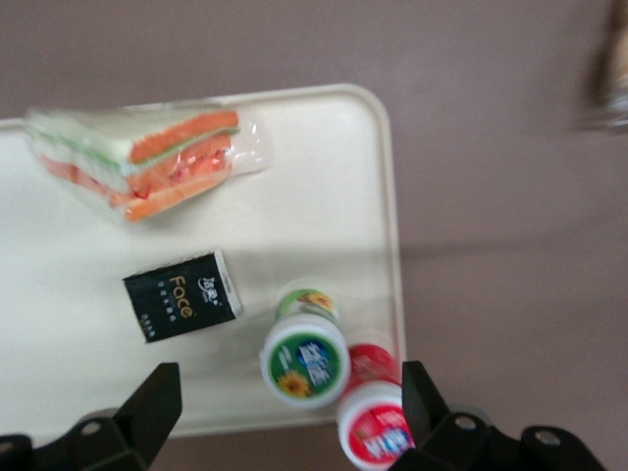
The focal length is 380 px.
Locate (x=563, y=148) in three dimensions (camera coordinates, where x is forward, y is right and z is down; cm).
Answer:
(29.6, 19.4, -6.9)

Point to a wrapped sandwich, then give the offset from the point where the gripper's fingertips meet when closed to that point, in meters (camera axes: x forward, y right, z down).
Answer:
(138, 159), offset (0.043, -0.085, -0.094)

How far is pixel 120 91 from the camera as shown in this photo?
288mm

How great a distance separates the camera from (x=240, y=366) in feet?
1.051

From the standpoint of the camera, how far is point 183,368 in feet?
1.051

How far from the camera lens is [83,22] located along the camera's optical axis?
0.281 m

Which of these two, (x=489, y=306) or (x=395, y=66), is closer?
(x=395, y=66)

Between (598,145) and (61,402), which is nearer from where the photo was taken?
(598,145)

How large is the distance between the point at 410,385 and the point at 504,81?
26.2 centimetres

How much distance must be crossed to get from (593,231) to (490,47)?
0.557 feet

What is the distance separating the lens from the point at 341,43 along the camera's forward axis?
0.285 m

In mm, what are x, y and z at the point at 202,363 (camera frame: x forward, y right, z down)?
(320, -98, 108)

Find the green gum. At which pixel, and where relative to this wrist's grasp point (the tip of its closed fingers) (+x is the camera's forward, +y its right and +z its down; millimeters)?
(305, 359), offset (76, 2, 22)

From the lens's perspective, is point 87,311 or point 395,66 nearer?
point 395,66

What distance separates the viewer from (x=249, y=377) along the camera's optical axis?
32.2 centimetres

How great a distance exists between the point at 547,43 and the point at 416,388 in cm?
29.4

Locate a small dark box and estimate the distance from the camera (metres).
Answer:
(183, 294), 0.280 metres

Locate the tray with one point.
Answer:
(324, 176)

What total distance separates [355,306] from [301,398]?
9.8 cm

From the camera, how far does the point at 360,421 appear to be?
238 mm

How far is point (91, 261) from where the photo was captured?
0.306 m

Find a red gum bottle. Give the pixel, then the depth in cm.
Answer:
(374, 422), 23.8 cm
